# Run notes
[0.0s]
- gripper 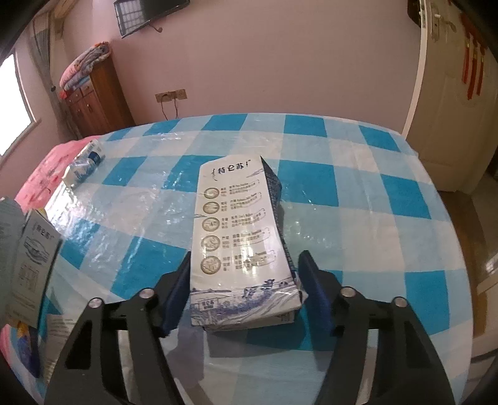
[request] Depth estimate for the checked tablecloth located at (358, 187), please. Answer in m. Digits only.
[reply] 0.162
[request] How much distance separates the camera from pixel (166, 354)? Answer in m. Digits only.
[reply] 0.086
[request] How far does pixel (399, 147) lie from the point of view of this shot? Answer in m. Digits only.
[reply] 0.205
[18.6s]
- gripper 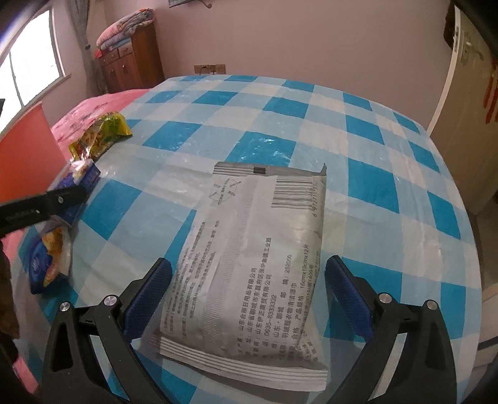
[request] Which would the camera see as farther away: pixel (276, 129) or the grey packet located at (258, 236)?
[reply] pixel (276, 129)
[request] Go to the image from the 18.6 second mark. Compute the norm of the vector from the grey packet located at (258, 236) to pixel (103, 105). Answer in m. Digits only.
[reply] 1.042
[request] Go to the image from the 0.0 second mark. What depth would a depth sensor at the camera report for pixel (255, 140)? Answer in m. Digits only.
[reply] 0.219
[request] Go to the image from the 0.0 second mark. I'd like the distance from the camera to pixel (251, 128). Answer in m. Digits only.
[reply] 0.238
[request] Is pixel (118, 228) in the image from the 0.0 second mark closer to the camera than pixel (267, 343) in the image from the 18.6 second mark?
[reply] nope
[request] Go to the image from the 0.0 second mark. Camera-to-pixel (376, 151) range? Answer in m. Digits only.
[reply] 0.197
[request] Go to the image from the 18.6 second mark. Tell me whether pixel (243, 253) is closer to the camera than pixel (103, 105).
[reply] yep
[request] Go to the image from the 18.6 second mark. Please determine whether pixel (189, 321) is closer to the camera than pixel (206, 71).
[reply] yep
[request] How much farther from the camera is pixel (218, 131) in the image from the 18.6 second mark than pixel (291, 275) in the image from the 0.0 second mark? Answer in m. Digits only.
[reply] 0.114
